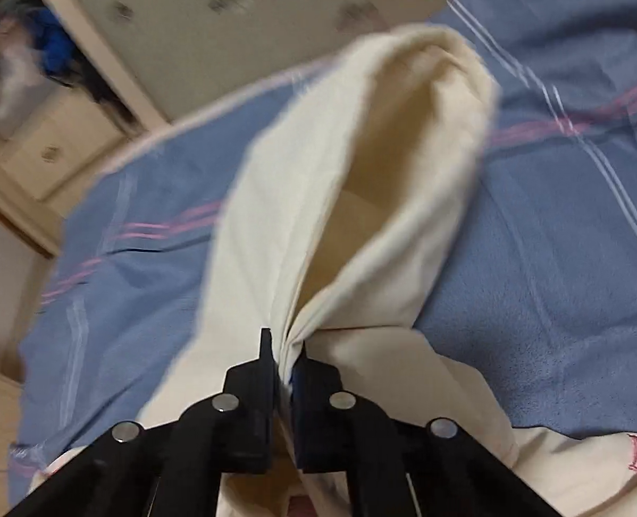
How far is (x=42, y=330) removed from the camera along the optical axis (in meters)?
0.34

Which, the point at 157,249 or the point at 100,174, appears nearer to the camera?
the point at 157,249

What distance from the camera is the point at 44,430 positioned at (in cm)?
22.8

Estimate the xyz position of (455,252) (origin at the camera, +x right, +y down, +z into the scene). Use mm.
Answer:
(99, -4, 221)

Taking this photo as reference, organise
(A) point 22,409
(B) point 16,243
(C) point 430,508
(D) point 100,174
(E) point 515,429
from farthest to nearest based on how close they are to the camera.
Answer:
(B) point 16,243 → (D) point 100,174 → (A) point 22,409 → (E) point 515,429 → (C) point 430,508

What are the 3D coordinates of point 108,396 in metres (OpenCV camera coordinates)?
(-0.182, 0.125, 0.228)

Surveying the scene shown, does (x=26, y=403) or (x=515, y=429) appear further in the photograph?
(x=26, y=403)

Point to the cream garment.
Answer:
(608, 472)

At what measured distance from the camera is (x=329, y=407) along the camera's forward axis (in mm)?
79

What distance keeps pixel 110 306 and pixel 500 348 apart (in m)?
0.35

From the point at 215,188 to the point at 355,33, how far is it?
20.16 inches

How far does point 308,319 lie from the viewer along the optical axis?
109 mm

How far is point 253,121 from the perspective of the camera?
1.401ft

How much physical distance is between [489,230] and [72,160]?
3.265 ft

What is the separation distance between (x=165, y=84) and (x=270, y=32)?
0.26m

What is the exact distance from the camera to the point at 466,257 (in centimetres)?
21.6

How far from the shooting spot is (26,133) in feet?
1.97

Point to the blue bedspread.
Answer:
(608, 280)

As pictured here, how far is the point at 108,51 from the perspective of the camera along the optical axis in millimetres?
477
